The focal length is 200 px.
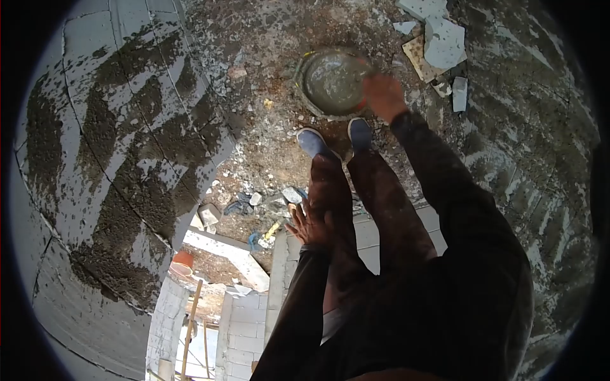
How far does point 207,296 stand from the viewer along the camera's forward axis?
94.69 inches

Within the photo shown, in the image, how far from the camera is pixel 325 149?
2.922ft

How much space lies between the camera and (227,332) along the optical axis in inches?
68.53

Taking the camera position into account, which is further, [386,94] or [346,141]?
[346,141]

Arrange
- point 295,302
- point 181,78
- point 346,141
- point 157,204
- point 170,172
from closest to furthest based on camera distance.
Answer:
point 295,302 → point 157,204 → point 170,172 → point 181,78 → point 346,141

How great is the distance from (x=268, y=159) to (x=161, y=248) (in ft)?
2.415

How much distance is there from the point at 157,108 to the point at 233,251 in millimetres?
1234

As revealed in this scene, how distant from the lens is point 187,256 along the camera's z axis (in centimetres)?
153.8

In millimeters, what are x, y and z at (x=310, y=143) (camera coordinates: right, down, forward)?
(11, -228, 886)

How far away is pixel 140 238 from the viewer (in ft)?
1.098

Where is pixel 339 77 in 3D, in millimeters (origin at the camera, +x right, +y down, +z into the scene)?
(117, -423, 620)

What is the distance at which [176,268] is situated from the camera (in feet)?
4.860

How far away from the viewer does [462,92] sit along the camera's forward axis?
56.0 cm

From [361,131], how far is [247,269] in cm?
148.6

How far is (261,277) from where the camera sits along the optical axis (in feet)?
5.573

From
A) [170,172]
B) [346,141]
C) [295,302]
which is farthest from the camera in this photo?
[346,141]

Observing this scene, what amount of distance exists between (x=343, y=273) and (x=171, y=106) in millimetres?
758

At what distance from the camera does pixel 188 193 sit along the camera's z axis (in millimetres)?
548

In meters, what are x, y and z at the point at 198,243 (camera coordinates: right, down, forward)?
(-0.882, 0.409, 1.355)

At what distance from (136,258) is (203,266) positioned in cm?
169.3

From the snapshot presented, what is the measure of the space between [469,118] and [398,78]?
494 millimetres

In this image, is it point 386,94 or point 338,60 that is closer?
point 386,94

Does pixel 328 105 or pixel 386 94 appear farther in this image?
pixel 328 105
